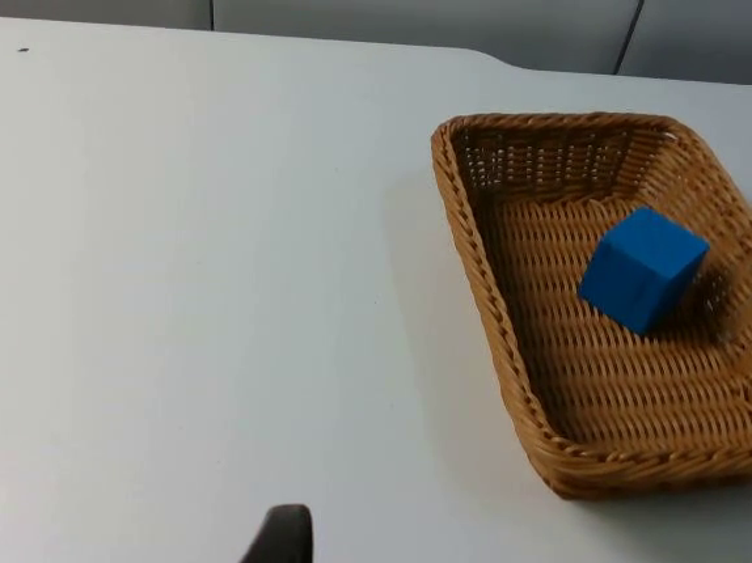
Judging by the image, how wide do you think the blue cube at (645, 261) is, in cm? 6.2
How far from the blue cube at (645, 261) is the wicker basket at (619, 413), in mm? 93
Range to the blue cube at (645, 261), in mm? 488
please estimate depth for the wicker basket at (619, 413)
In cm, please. 47.9
